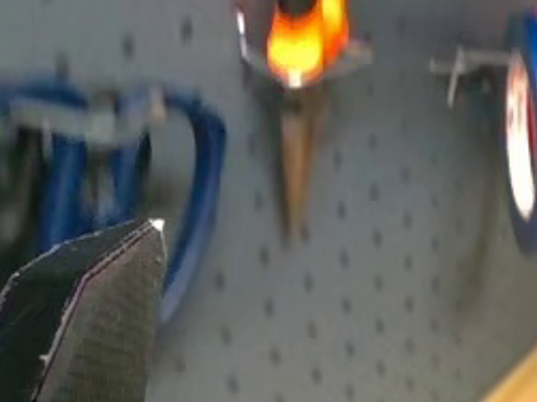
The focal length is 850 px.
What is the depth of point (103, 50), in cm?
26.1
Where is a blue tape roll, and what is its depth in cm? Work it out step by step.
Location: (529, 189)
Edge pixels: (535, 16), (535, 251)
Apparent size = 251 − 16 = 235 px
Real size ≈ 11.7 cm
Distance = focal length × real size / apparent size = 850 × 11.7 / 235 = 42.3 cm
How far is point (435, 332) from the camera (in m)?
0.465
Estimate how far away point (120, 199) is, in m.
0.254
